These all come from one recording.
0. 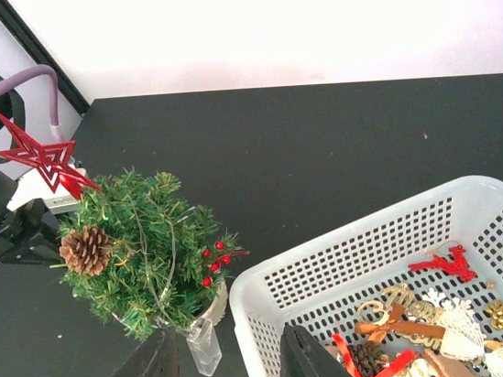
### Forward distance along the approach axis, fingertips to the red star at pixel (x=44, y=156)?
Approximately 0.198m

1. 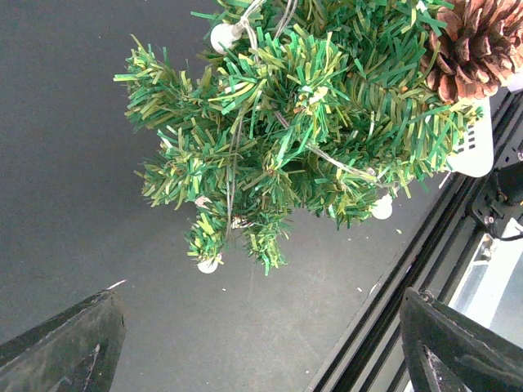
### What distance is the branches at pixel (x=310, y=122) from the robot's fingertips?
Approximately 0.075m

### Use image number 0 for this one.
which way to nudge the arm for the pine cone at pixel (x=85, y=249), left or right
Left

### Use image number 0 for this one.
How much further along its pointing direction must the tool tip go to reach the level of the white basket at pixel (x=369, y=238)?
Approximately 0.320m

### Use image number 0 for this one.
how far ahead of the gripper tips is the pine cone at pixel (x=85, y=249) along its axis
Approximately 0.190m

